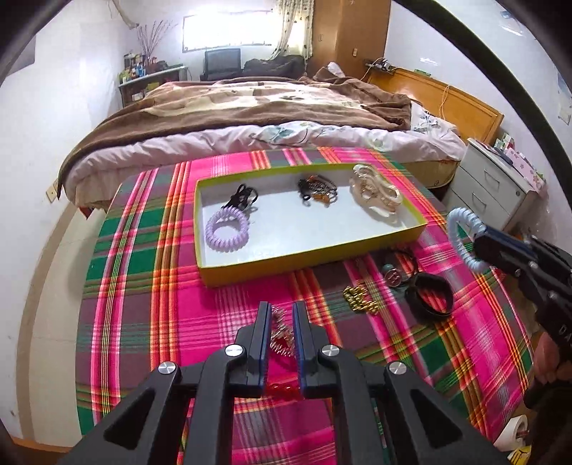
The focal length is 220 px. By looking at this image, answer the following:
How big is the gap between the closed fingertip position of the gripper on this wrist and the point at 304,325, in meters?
0.035

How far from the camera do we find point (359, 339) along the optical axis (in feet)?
0.598

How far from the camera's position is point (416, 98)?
1.209 metres

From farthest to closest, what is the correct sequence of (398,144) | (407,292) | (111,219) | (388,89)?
(388,89) > (398,144) > (111,219) > (407,292)

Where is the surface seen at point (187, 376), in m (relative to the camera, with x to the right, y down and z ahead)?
(-0.036, 0.047, 0.066)

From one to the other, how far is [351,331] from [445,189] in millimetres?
1150

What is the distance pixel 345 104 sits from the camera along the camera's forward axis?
42.03 inches

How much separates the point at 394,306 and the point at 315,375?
6.71 inches

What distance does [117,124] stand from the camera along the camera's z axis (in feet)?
1.780

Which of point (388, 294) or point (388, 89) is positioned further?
point (388, 89)

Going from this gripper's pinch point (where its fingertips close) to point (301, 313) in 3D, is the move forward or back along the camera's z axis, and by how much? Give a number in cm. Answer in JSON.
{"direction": "back", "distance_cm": 2.5}

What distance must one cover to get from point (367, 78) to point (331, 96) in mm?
928

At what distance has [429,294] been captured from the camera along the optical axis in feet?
0.703

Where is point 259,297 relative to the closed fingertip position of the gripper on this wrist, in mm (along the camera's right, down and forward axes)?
(-23, 10, 74)

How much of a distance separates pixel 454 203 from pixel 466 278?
944 millimetres

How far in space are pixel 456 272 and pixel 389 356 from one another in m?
0.174

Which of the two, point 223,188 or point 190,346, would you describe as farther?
point 223,188

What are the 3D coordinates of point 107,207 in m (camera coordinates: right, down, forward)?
(-0.603, -0.144, 0.562)

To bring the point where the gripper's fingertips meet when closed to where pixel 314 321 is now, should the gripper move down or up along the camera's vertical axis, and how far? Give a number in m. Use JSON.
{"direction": "down", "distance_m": 0.031}

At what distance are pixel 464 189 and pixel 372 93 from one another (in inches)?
37.14

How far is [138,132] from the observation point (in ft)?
1.792

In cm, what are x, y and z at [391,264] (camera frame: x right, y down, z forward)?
(13.0, 1.7, 24.1)

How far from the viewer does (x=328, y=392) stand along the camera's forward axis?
2.63 inches

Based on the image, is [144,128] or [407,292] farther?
[144,128]

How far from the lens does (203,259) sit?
22.3 cm

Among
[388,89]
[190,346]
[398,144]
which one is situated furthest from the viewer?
[388,89]

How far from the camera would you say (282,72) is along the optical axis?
1801 millimetres
